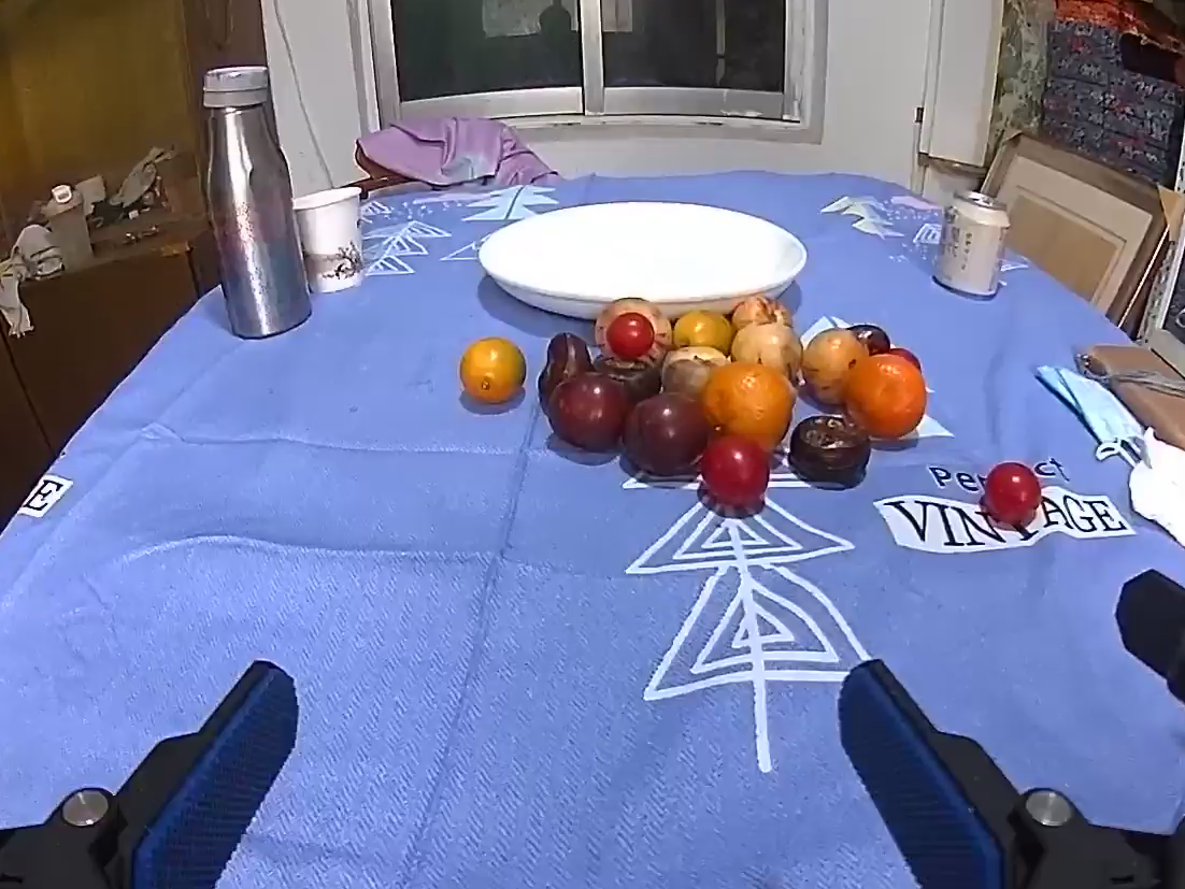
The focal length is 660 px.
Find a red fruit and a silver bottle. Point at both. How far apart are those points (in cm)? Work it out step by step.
Red fruit: pixel (734, 468), depth: about 28.7 cm
Silver bottle: pixel (251, 196), depth: about 42.1 cm
Difference in the image plane: about 37.4 cm
Depth difference = 42.1 - 28.7 = 13.4 cm
Total distance = sqrt(difference in the image plane^2 + depth difference^2) = sqrt(37.4^2 + 13.4^2) = 39.7 cm
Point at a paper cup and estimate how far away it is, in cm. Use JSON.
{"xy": [328, 220], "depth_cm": 50.9}
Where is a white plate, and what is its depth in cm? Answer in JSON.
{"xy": [681, 259], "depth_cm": 54.1}
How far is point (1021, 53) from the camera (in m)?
1.186
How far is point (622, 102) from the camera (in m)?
1.523
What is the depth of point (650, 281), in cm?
50.2
